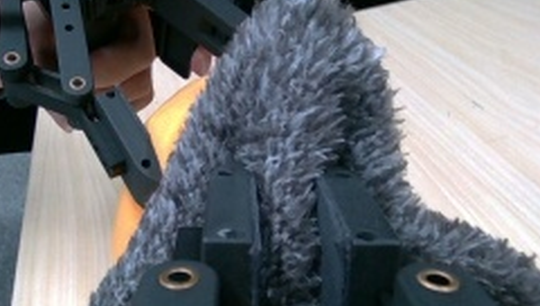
[INFO] the nap at (307, 120) vs the surface at (61, 255) nearer: The nap at (307, 120).
[INFO] distance camera to the surface at (59, 291): 27 cm.
[INFO] shallower of the surface at (70, 158) and the surface at (68, 248): The surface at (68, 248).
[INFO] the surface at (399, 187) vs the surface at (496, 5) farther: The surface at (496, 5).
[INFO] lens-to-surface at (302, 246) distance: 9 cm.
[INFO] spatial distance the surface at (399, 187) to the surface at (70, 158): 33 cm.
